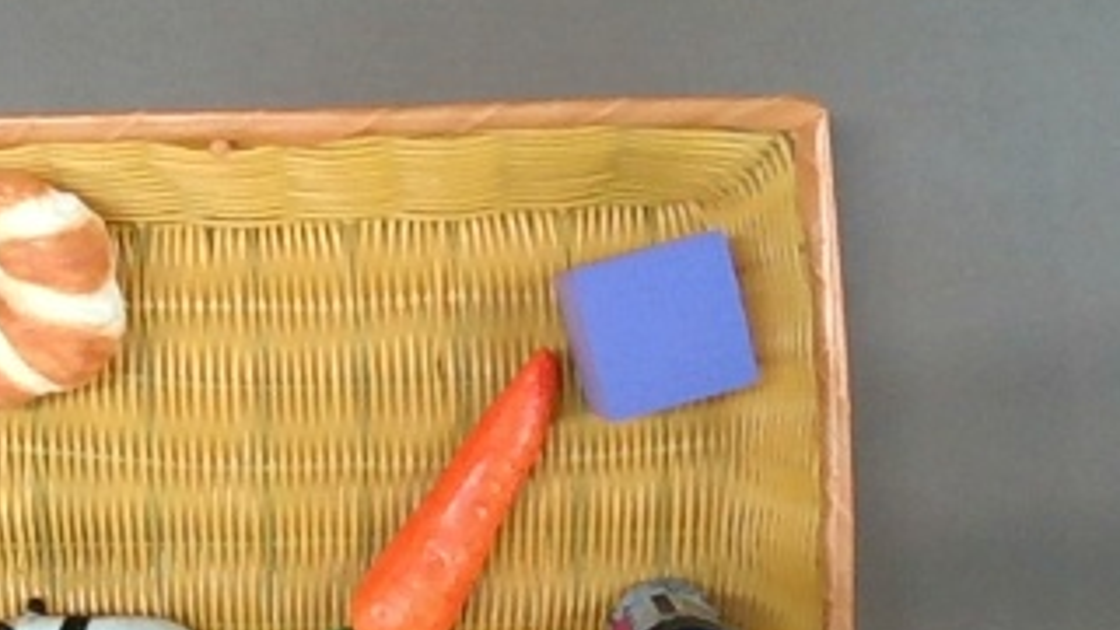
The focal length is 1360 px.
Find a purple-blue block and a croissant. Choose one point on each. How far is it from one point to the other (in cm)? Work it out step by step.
Purple-blue block: pixel (656, 316), depth ≈ 51.6 cm
Croissant: pixel (33, 320), depth ≈ 53.0 cm
Gap across the image ≈ 24.1 cm
Depth gap = 53.0 - 51.6 = 1.4 cm
Distance = √(gap across the image² + depth gap²) = √(24.1² + 1.4²) = 24.1 cm
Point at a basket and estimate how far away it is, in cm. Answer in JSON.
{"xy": [337, 274], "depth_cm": 57.8}
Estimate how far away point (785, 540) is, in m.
0.550
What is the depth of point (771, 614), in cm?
56.2
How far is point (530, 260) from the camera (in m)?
0.576
